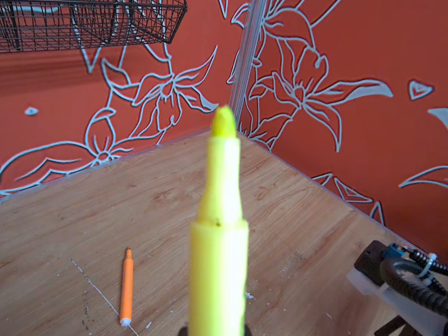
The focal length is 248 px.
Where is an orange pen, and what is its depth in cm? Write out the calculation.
Location: (126, 288)
Opposite edges: (125, 319), (128, 247)
Span in the image = √((128 − 125)² + (319 − 247)²) = 72 px
Real span ≈ 11.1 cm
Depth = focal length × real span / span in the image = 248 × 11.1 / 72 = 38.2 cm
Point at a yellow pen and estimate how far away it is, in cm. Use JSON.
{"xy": [217, 273], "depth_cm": 5.8}
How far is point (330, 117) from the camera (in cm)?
65.2
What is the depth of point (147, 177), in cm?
58.0
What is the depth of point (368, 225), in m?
0.576
